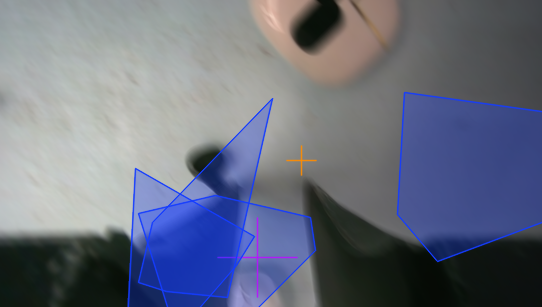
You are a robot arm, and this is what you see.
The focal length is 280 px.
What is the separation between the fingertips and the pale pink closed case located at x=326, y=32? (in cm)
8.3 cm

